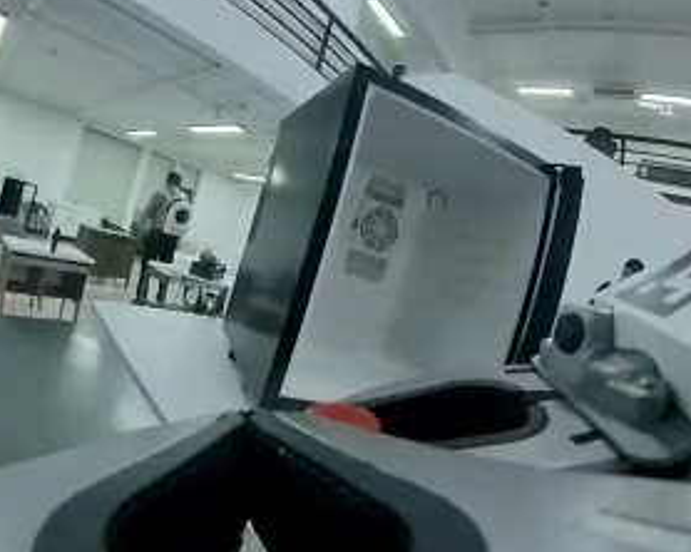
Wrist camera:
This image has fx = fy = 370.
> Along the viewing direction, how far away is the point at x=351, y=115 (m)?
0.44 meters
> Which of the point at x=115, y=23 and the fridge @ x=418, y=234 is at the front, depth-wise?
The fridge @ x=418, y=234
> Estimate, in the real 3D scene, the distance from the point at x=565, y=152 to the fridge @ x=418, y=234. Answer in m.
4.06 meters
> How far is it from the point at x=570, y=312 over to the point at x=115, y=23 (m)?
3.87 meters
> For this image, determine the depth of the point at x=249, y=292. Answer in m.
0.62 meters
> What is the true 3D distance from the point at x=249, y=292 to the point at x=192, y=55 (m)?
3.53 meters
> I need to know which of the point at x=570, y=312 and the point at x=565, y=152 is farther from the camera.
The point at x=565, y=152
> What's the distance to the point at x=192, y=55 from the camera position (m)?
3.06 meters
